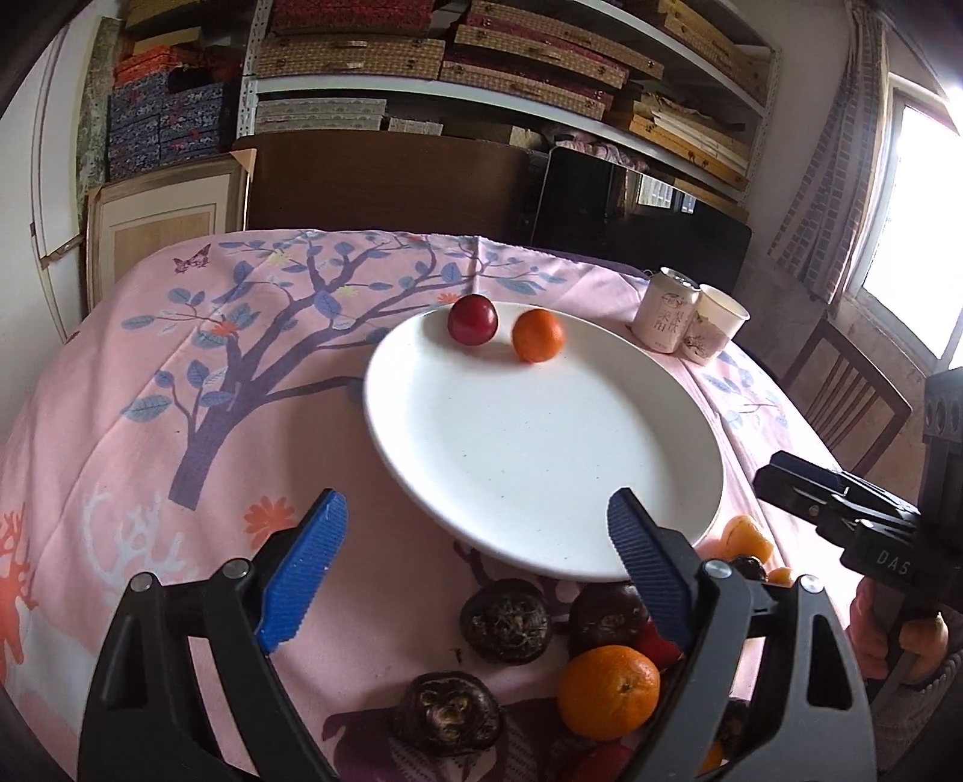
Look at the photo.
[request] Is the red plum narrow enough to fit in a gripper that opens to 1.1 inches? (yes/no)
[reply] no
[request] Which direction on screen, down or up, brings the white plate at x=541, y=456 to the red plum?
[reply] up
